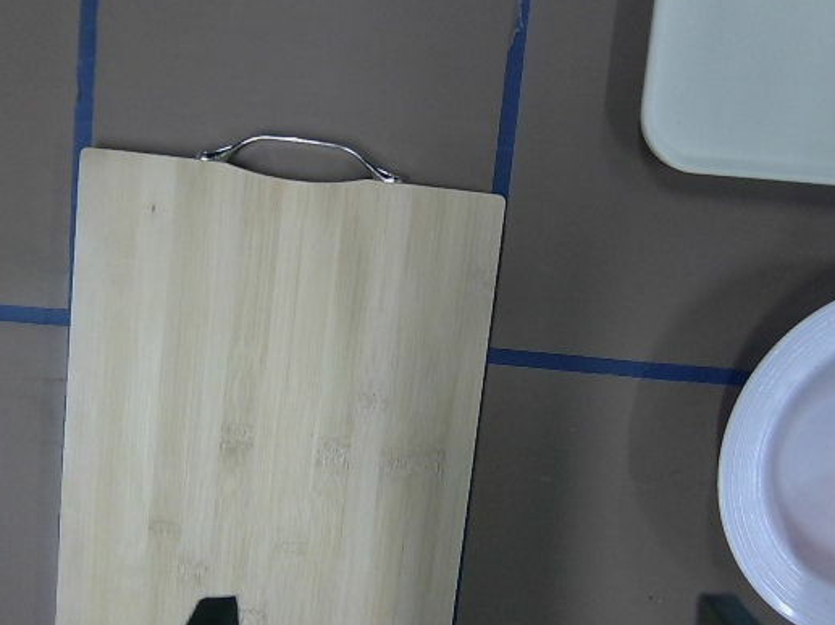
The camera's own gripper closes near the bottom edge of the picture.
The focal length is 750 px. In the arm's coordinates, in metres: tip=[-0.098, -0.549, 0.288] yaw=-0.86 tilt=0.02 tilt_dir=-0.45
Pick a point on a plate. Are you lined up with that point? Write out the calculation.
Plate: at (824, 407)
Going straight down, the gripper lands at: (418, 394)
Error right in the image ≈ 0.244 m
Error up in the image ≈ -0.015 m
Image right, in the arm's axes = (cos(yaw), sin(yaw)) = (cos(-0.86), sin(-0.86)) = (0.652, -0.758)
Image up, in the arm's axes = (-sin(yaw), cos(yaw)) = (0.758, 0.652)
Move = error right × image right + error up × image up = 0.244 × (0.652, -0.758) + (-0.015) × (0.758, 0.652) = (0.148, -0.195) m
New position = tip + move = (-0.098, -0.549) + (0.148, -0.195) = (0.050, -0.744) m
Length of the move = √(0.148² + (-0.195)²) = 0.245 m
Lined up (within 0.02 m)? 0.245 ≥ 0.02, so no
